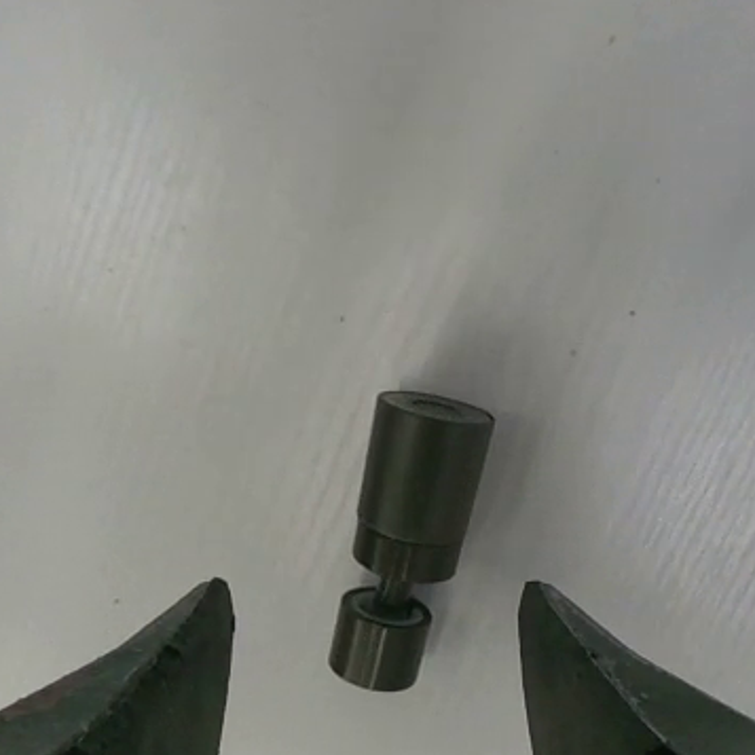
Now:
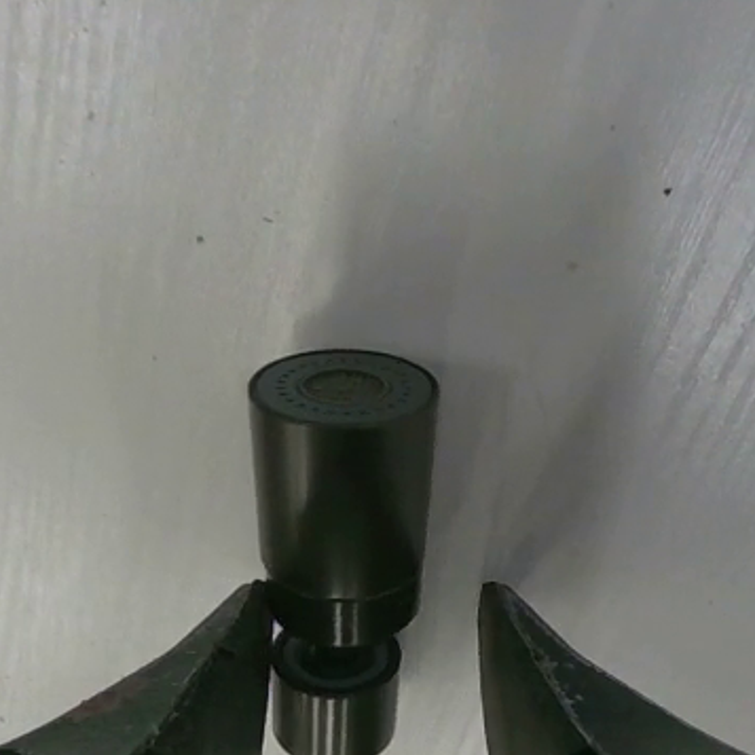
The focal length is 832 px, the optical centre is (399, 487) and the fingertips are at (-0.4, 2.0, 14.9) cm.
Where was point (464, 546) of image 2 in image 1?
[490, 549]
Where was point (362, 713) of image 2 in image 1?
[401, 648]
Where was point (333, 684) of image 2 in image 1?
[383, 621]
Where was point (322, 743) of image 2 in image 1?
[370, 660]
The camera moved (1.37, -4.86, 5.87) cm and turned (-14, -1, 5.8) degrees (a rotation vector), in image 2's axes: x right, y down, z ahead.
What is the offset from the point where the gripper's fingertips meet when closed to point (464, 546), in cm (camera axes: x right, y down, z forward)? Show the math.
Match in image 1: (490, 549)
Lens distortion: small
Without the rotation = (490, 549) rotated by (14, 1, -5.8) degrees = (502, 334)
Parallax in y = 334 - 546 = -212 px
Pixels from centre = 334 - 487 = -153 px
Depth = (focal length * move down - pixels from centre * move ahead) / parallax = (832 * (-4.86) - (-153) * 5.87) / (-212) = (-4043.52 - (-898.11)) / (-212) = -3145.41 / (-212) = 14.8 cm
Right of the camera = (x - centre x) * depth / focal length = (464 - 399) * 14.8 / 832 = 1.2 cm
Down from the camera = (y - centre y) * depth / focal length = (546 - 487) * 14.8 / 832 = 1.0 cm
From the fingertips = (right, down, depth) - fingertips = (1.2, 1.0, 14.8) - (-0.4, 2.0, 14.9) = (1.6, -1.0, -0.1) cm
Between the fingers? maybe
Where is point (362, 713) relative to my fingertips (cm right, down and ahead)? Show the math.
Match in image 1: (401, 648)
Lens distortion: small
Without the rotation = (401, 648) rotated by (14, 1, -5.8) degrees = (421, 441)
Parallax in y = 441 - 713 = -272 px
Pixels from centre = 441 - 487 = -46 px
Depth = (focal length * move down - pixels from centre * move ahead) / parallax = (832 * (-4.86) - (-46) * 5.87) / (-272) = (-4043.52 - (-270.02)) / (-272) = -3773.5 / (-272) = 13.9 cm
Right of the camera = (x - centre x) * depth / focal length = (362 - 399) * 13.9 / 832 = -0.6 cm
Down from the camera = (y - centre y) * depth / focal length = (713 - 487) * 13.9 / 832 = 3.8 cm
From the fingertips = (right, down, depth) - fingertips = (-0.6, 3.8, 13.9) - (-0.4, 2.0, 14.9) = (-0.2, 1.8, -1.0) cm
Between the fingers? yes
